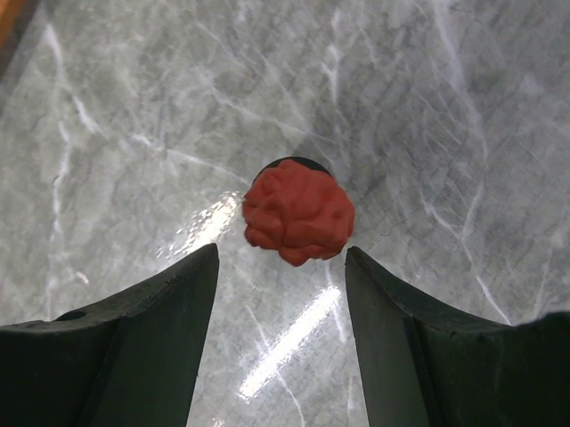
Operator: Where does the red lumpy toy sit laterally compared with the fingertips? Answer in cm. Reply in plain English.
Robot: From here, 0.7 centimetres right.
